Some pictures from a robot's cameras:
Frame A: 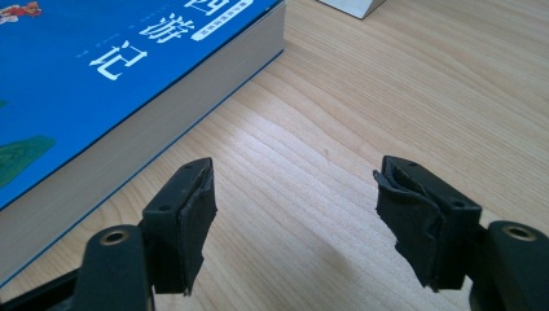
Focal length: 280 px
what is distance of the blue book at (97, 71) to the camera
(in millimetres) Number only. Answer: 135
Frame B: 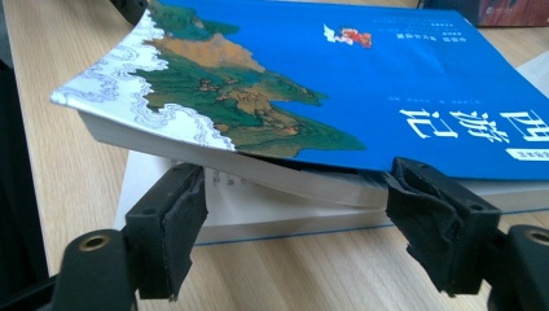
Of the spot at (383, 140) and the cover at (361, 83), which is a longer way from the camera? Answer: cover at (361, 83)
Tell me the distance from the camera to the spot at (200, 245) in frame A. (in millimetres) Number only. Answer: 77
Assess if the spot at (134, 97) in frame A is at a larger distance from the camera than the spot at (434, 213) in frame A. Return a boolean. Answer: true
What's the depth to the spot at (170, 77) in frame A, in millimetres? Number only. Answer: 133
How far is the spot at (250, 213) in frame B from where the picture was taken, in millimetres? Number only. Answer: 133
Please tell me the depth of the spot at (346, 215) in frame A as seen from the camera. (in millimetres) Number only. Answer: 135
